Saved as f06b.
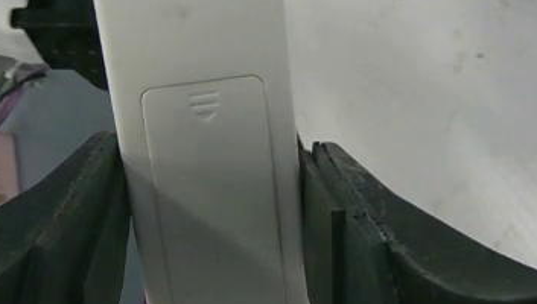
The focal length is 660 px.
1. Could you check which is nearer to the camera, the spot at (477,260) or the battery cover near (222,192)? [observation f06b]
the spot at (477,260)
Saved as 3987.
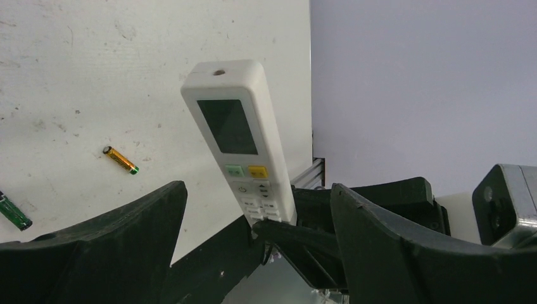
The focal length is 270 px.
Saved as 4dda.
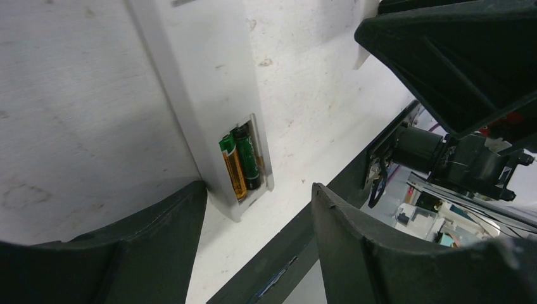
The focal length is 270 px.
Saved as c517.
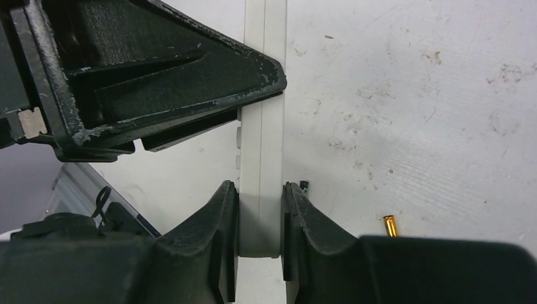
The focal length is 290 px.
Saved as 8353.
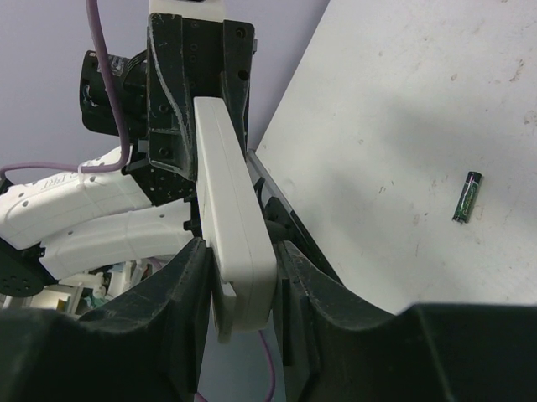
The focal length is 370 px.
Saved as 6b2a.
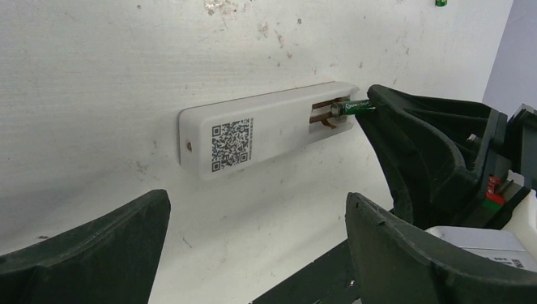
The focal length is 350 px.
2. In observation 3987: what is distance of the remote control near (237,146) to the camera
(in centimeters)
~14.1 cm
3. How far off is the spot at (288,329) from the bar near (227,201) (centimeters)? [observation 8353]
~5.7 cm
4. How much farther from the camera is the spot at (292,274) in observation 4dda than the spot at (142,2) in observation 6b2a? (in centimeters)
16.1 cm
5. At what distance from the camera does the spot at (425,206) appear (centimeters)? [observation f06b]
~33.7 cm
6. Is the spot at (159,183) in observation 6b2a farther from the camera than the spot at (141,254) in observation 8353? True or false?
false
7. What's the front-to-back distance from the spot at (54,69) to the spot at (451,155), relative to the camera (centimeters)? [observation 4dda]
~26.9 cm
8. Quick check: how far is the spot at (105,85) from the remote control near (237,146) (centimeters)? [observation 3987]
~22.0 cm
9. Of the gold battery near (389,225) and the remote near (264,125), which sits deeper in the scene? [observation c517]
the gold battery
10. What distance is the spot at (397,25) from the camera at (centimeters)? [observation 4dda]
~13.4 cm
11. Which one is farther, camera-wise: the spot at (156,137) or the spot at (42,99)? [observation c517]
the spot at (156,137)
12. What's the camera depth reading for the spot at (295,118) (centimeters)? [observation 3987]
~66.9 cm
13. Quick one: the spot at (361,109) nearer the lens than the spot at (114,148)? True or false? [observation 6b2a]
false
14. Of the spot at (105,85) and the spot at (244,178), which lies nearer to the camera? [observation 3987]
the spot at (244,178)
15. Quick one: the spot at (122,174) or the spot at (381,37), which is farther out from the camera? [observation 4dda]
the spot at (381,37)
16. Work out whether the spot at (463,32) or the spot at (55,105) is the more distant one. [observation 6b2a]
the spot at (463,32)
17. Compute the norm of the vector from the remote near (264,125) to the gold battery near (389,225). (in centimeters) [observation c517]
~21.0 cm
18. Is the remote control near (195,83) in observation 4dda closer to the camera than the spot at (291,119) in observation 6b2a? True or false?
true
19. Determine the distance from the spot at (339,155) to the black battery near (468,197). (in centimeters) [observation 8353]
~20.6 cm
